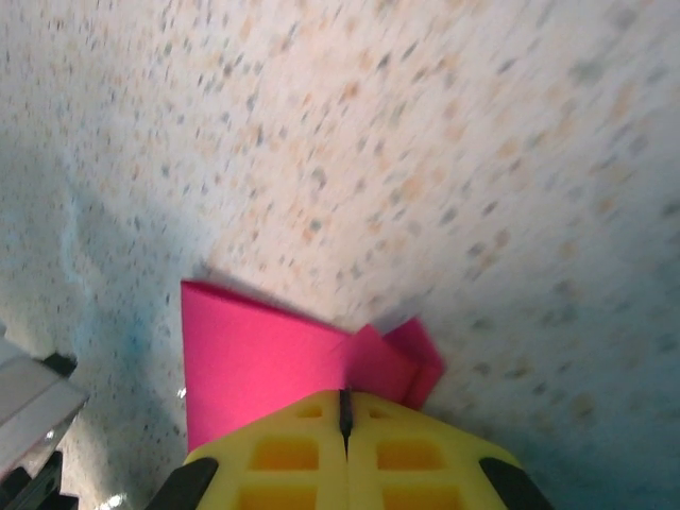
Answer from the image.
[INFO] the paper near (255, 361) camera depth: 4.4 in
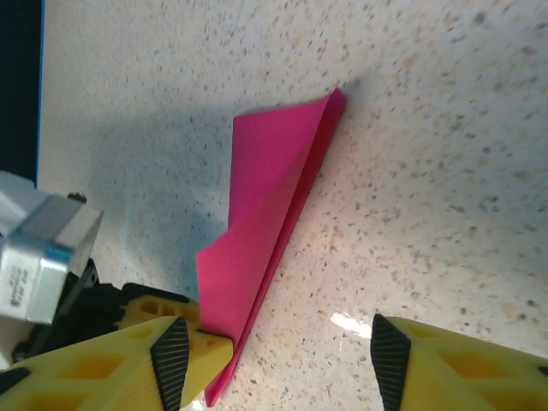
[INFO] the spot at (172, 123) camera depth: 10.7 in
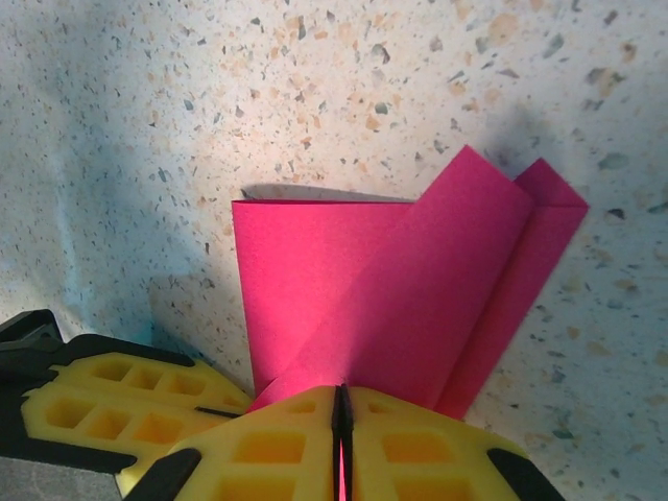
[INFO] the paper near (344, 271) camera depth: 3.7 in
